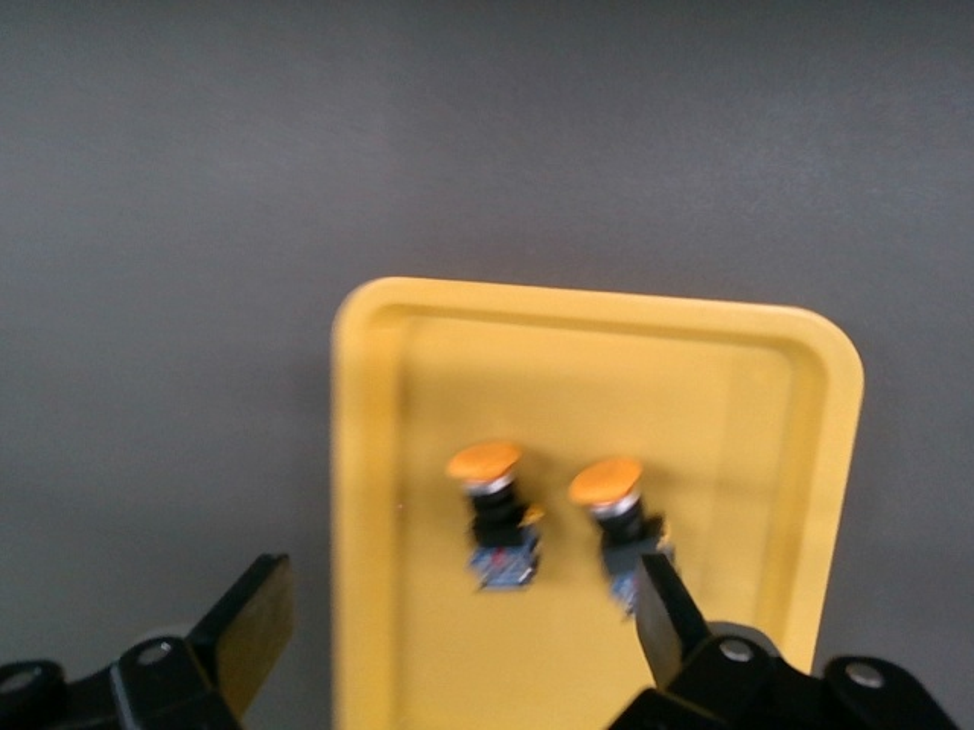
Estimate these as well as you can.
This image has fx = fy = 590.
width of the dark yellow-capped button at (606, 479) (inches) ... 1.5
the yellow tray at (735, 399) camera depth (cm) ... 30.8
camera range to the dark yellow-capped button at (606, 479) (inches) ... 12.3
